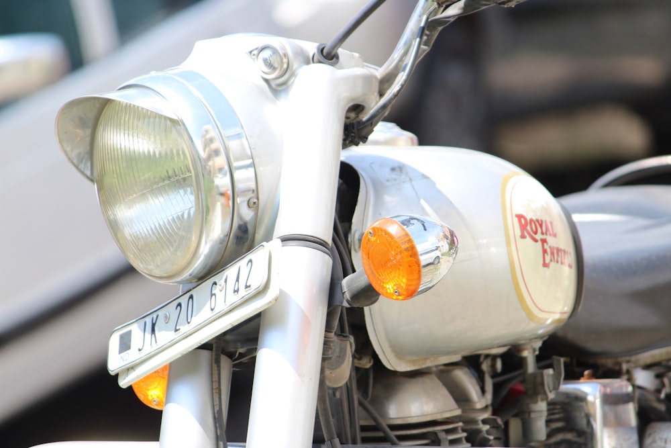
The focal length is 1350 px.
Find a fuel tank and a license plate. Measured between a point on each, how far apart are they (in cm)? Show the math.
Fuel tank: at (487, 262), depth: about 148.7 cm
License plate: at (196, 315), depth: about 131.0 cm
Gap across the image: about 30.6 cm
Depth gap = 148.7 - 131.0 = 17.7 cm
Distance = sqrt(gap across the image^2 + depth gap^2) = sqrt(30.6^2 + 17.7^2) = 35.4 cm
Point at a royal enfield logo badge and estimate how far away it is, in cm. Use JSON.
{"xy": [539, 249], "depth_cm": 153.8}
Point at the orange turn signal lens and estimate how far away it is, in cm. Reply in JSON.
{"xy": [391, 260], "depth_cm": 125.7}
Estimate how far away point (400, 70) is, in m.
1.410
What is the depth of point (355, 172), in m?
1.526
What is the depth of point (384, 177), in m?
1.488
